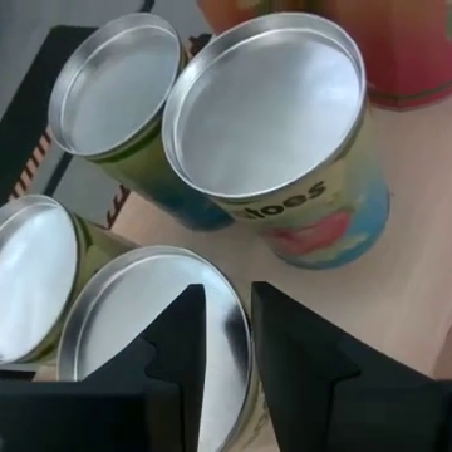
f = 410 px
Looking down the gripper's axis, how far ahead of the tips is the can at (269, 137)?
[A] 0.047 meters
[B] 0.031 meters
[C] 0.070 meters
[B]

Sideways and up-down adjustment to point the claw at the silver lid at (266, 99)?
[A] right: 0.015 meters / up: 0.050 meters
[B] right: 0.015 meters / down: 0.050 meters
[A]

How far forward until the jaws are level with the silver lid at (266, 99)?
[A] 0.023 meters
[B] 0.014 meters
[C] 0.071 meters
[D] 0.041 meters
[D]

